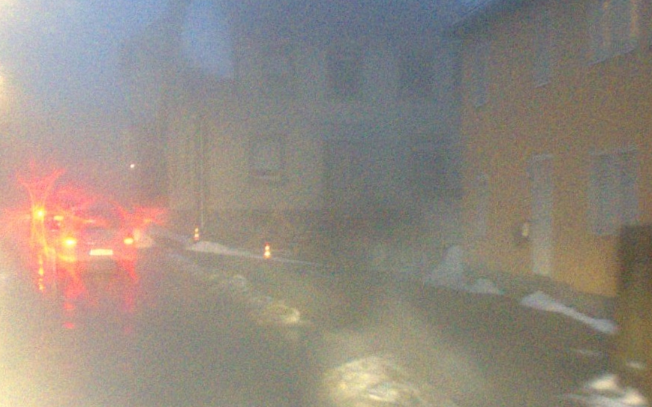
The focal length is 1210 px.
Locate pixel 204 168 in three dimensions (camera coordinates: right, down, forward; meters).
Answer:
(-3.97, -1.10, 39.35)

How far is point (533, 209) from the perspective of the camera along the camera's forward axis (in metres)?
24.8

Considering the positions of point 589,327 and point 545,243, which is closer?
point 589,327

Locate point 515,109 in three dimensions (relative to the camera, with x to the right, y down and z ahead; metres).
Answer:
(4.00, -1.89, 26.07)

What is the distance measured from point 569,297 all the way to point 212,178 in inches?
737

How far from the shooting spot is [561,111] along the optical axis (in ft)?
75.0

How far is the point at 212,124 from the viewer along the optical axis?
39.4m

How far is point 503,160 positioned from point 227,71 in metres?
15.1

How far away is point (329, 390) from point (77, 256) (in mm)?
14814

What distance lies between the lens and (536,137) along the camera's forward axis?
24383 millimetres

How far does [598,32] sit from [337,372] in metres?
11.6

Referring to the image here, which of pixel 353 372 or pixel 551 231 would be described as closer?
pixel 353 372

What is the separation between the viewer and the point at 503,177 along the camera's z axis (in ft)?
88.7

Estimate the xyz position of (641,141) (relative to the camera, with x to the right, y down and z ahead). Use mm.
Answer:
(4896, -919, 19258)

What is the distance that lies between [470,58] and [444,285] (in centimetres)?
534

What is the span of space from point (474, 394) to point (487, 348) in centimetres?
392

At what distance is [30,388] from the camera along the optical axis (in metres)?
10.9

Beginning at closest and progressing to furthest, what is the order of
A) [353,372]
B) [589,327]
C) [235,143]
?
[353,372] < [589,327] < [235,143]

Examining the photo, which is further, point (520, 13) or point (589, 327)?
point (520, 13)

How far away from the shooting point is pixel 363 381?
36.1ft

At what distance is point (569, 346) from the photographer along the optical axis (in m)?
17.2

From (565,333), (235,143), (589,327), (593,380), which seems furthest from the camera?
(235,143)

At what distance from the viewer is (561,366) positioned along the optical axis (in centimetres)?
1375
